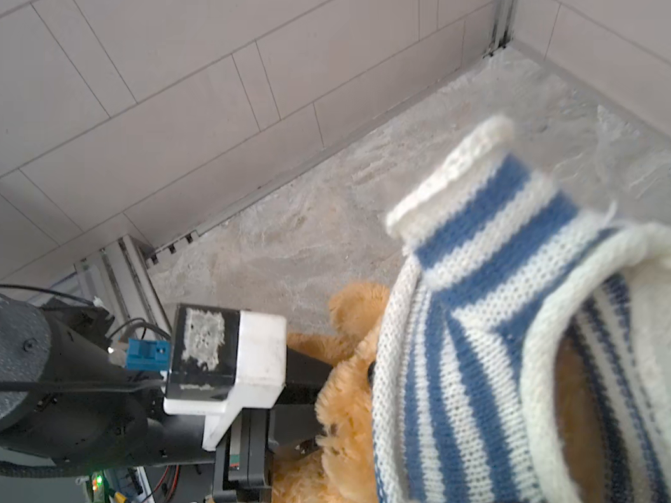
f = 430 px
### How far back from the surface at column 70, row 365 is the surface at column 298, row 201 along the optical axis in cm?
about 46.7 centimetres

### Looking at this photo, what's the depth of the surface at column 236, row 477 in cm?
about 21.7 centimetres

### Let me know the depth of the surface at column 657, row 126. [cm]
about 63.9 centimetres

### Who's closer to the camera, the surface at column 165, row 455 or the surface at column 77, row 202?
the surface at column 165, row 455

